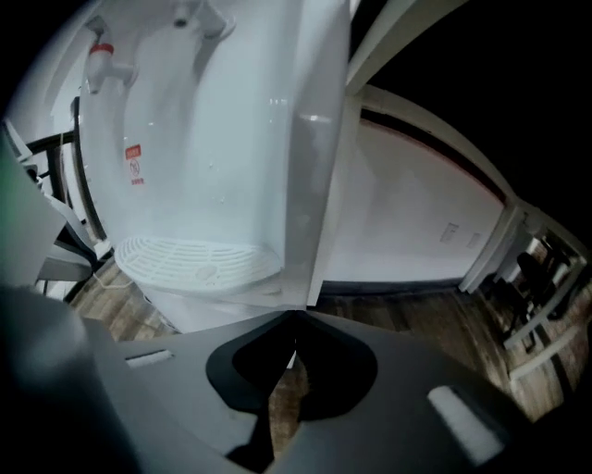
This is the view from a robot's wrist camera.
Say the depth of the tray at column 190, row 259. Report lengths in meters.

Estimated at 0.119 meters.

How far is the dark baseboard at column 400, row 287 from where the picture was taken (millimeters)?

Estimated at 563 millimeters.

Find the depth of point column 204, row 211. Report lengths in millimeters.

It's 121 millimeters away.

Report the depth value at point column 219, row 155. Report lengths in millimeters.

Somewhere near 94 millimeters.

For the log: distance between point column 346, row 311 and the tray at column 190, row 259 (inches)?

Approximately 24.2 inches.

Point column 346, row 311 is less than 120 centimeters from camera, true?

yes

